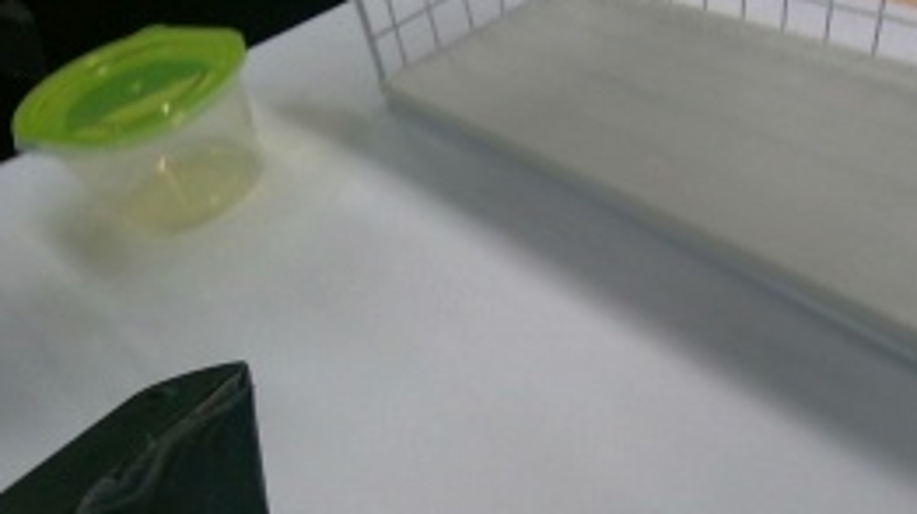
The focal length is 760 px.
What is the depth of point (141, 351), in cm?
31.7
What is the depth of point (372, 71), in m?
0.451
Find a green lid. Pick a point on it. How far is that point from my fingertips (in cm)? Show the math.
Where the fingertips would meet: pixel (618, 404), depth ≈ 11.2 cm
Green lid: pixel (134, 89), depth ≈ 35.2 cm
Forward = object depth - fingertip depth = 35.2 - 11.2 = 24.0 cm
Right of the fingertips ≈ -20.6 cm
Down from the fingertips ≈ -12.9 cm
Total distance = sqrt(forward^2 + right^2 + down^2) = sqrt(24.0^2 + (-20.6)^2 + (-12.9)^2) = 34.2 cm
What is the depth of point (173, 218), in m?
0.366
